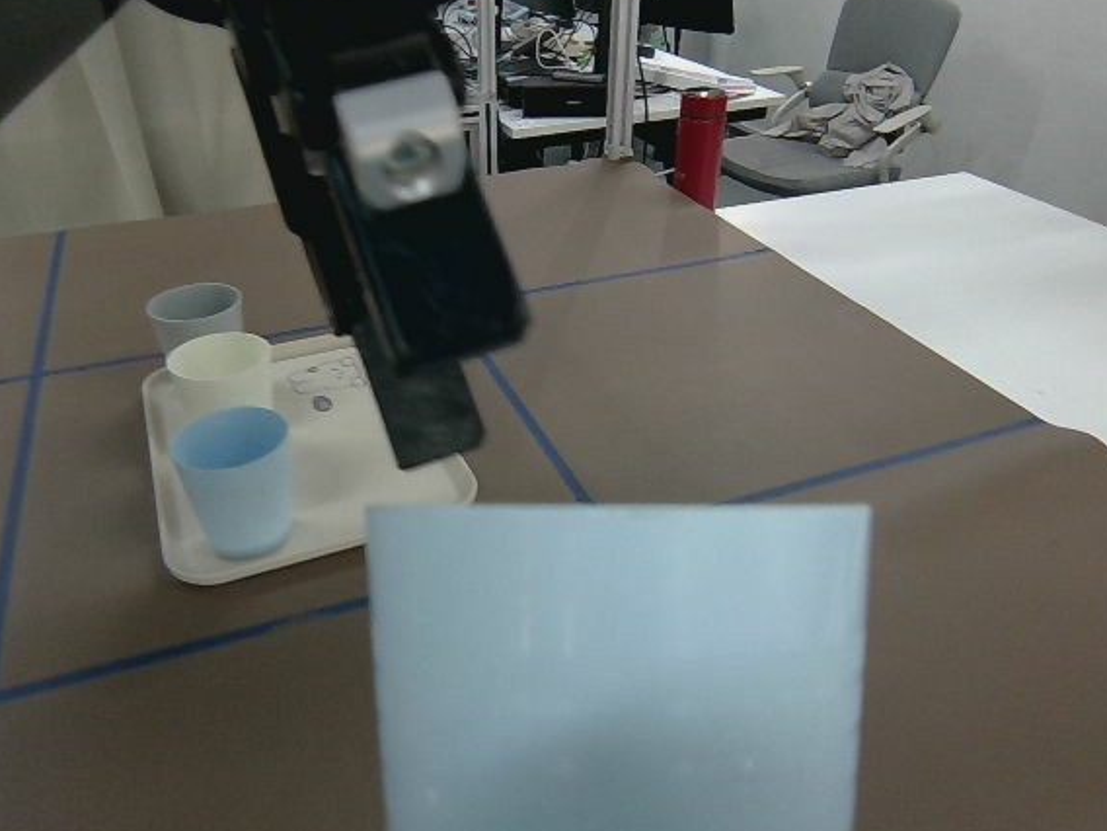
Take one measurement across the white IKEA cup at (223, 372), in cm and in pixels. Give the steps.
True size ≈ 6.9 cm
Edge pixels: (172, 380), (269, 366)
Size in pixels = √((269 - 172)² + (380 - 366)²) = 98 px
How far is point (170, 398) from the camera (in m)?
0.793
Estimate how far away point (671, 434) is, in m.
0.744
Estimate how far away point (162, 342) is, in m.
0.740
